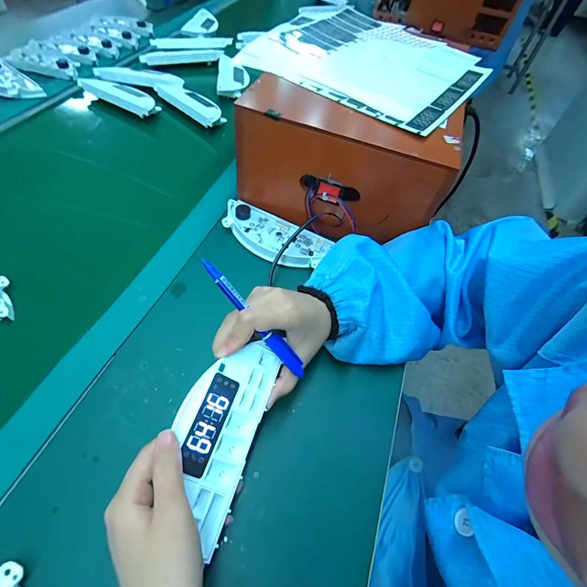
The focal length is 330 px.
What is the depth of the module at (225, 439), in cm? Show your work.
Endpoints: (274, 354), (202, 560)
Real size: about 17.6 cm
Size in pixels = sqrt((274 - 202)^2 + (560 - 354)^2) = 218 px
Distance = focal length * real size / size in pixels = 330 * 17.6 / 218 = 26.6 cm
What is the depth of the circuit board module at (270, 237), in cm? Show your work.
Endpoints: (224, 217), (321, 260)
Real size: about 14.5 cm
Size in pixels = sqrt((321 - 224)^2 + (260 - 217)^2) = 106 px
Distance = focal length * real size / size in pixels = 330 * 14.5 / 106 = 45.1 cm
